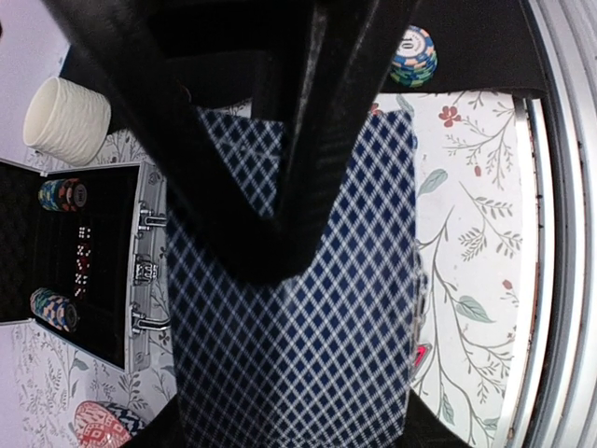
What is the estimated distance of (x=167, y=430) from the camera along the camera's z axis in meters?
0.056

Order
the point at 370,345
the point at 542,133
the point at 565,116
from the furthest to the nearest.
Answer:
the point at 542,133
the point at 565,116
the point at 370,345

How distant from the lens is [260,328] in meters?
0.062

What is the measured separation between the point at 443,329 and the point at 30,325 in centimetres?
55.8

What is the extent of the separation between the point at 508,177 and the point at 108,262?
38.6cm

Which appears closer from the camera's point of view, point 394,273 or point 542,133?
point 394,273

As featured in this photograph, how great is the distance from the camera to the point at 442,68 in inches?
8.79

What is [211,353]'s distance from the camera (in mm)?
61

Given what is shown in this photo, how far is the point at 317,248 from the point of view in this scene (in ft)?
0.205

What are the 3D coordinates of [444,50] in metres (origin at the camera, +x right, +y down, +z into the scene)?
(0.126, -0.143, 0.223)

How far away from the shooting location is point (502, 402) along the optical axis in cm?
18.0

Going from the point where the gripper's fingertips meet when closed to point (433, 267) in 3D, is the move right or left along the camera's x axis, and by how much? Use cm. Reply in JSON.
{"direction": "right", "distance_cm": 9.9}

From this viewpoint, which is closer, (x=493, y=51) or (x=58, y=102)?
(x=493, y=51)

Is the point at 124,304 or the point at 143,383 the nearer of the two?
the point at 124,304

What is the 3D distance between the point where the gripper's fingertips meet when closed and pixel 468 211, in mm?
182

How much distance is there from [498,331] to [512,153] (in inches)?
5.33

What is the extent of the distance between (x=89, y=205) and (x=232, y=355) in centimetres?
34.5

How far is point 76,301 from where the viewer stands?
0.989ft

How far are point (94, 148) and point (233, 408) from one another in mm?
379

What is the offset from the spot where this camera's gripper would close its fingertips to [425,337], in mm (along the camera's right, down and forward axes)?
(94, 34, 115)

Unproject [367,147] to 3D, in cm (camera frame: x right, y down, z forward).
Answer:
(1.4, -1.5, 6.1)

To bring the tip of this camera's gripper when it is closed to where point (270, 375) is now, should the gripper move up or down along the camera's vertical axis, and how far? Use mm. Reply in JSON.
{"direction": "up", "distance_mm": 19}

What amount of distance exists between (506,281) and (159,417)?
22.9cm

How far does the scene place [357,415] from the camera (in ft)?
0.201

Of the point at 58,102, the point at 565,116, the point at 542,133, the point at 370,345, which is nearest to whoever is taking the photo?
the point at 370,345

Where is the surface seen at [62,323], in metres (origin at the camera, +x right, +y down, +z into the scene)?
(-0.266, 0.118, 0.282)

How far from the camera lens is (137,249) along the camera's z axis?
0.872ft
